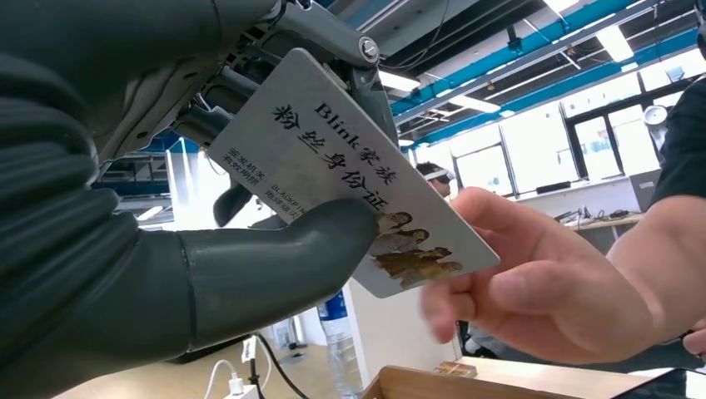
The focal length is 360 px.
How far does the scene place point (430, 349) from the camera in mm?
571

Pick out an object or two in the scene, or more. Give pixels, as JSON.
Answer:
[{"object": "ID card", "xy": [349, 179]}]
